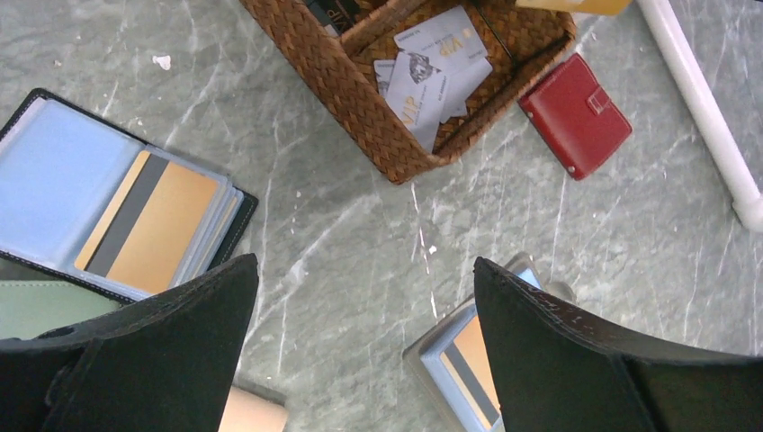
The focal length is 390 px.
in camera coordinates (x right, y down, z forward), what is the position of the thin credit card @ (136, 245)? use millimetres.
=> (-159, 17, 250)
